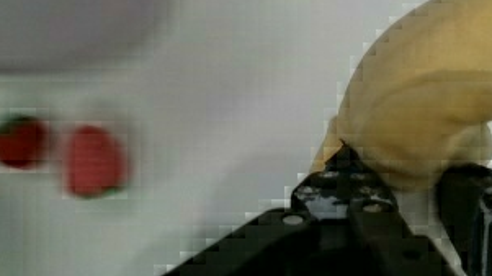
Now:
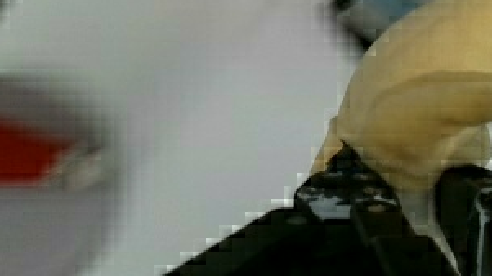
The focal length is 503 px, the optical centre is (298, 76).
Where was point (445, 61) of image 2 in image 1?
moved
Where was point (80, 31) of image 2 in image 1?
out of view
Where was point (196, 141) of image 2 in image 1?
out of view
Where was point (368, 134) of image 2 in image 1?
moved
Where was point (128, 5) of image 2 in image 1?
out of view
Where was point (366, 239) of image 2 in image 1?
on the gripper
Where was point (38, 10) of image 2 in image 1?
out of view
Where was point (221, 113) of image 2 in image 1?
out of view
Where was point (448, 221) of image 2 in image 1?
on the gripper
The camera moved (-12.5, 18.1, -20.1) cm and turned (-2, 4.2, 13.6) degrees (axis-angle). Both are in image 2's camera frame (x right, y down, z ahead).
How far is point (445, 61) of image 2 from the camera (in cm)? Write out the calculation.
Match in image 1: it moved, so can't triangulate
Estimated depth ≈ 14.2 cm
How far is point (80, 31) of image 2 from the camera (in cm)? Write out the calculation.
Match in image 1: out of view, so can't triangulate
Estimated depth ≈ 54.3 cm
